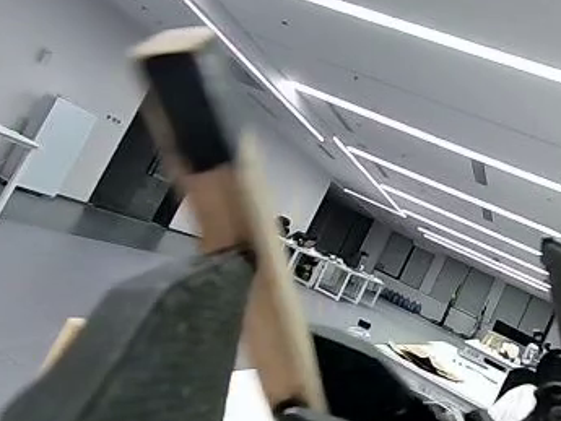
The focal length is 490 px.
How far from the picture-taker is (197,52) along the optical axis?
4.39 inches

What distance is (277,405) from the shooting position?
134 millimetres

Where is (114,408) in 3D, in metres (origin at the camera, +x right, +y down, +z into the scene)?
(-0.018, 0.021, 0.056)

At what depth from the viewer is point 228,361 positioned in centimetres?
8.5

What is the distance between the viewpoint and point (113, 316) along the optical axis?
0.07m

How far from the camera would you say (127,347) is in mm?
59

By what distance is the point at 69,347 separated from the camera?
0.200ft

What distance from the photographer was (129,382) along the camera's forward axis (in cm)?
5.8

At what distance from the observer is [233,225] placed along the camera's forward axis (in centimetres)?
11.6

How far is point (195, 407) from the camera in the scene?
0.07 m
